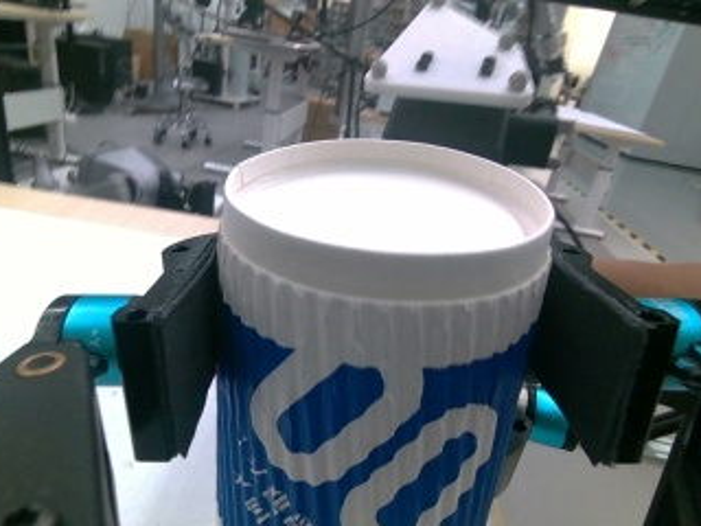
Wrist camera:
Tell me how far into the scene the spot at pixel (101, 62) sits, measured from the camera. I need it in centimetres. 333.7 centimetres
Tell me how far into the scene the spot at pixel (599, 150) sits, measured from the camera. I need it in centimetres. 314.4 centimetres
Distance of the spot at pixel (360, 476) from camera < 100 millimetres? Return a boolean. true
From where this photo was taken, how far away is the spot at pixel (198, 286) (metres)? 0.081 metres
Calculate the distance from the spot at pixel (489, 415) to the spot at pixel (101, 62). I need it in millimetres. 4019 millimetres
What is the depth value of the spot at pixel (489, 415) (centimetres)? 8.0 centimetres
